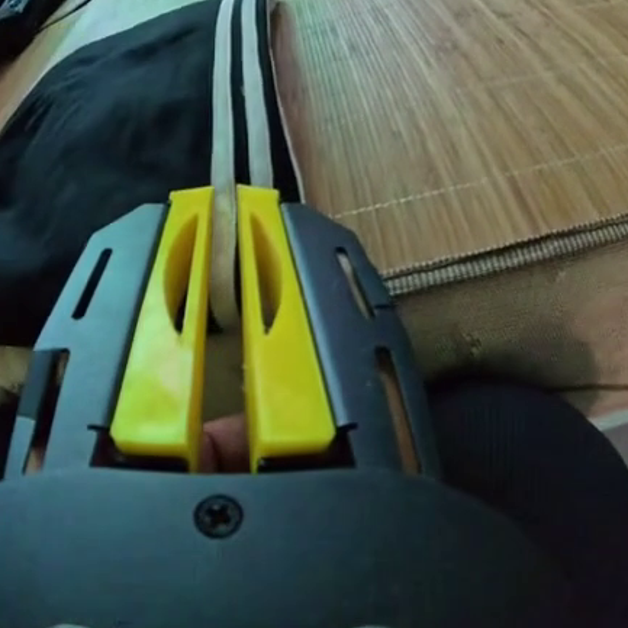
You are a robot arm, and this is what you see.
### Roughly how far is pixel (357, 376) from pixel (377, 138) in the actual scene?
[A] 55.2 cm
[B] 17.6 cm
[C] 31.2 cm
[B] 17.6 cm

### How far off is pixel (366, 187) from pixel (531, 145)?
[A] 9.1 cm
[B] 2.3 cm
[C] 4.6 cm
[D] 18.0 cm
[A] 9.1 cm

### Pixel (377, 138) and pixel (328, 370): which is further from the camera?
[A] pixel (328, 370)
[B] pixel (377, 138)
[B] pixel (377, 138)

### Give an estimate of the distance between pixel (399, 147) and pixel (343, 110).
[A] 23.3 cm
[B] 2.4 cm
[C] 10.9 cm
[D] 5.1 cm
[D] 5.1 cm

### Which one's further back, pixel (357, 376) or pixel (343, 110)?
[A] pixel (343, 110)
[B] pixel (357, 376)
[A] pixel (343, 110)

